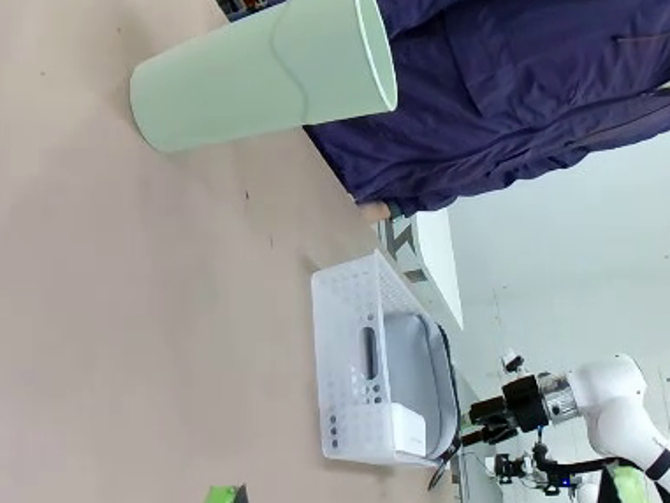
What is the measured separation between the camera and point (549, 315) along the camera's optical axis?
3.593 m

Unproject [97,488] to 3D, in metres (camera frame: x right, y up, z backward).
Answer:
(-0.124, -0.119, -0.297)

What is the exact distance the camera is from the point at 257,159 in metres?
0.588

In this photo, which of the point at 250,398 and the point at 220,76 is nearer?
the point at 220,76

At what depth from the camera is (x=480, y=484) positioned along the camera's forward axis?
7.024 ft

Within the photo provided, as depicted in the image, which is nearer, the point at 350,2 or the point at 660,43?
the point at 350,2

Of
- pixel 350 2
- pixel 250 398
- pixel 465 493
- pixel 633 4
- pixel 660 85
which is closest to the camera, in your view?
pixel 350 2

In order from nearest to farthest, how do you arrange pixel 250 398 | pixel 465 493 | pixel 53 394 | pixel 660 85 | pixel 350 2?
pixel 53 394 → pixel 350 2 → pixel 250 398 → pixel 660 85 → pixel 465 493

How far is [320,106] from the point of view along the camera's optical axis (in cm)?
37.5

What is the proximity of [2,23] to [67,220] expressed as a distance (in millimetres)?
112

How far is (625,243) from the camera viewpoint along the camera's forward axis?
336.4 cm

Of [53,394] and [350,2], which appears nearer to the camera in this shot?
[53,394]

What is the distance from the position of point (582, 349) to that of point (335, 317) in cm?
316.3

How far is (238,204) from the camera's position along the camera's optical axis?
1.728ft

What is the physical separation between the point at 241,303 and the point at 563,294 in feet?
11.264

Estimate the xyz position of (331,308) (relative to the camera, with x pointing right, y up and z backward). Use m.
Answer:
(-0.004, -0.057, -0.640)

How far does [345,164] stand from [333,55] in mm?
508

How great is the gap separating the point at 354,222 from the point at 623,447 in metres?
0.590

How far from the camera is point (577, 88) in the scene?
0.751 metres

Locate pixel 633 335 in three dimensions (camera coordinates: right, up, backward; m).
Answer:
(1.701, -0.460, -3.334)

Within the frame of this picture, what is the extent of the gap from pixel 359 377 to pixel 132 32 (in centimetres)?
37.2

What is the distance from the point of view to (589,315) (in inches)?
137.66

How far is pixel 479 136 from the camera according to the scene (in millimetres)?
817
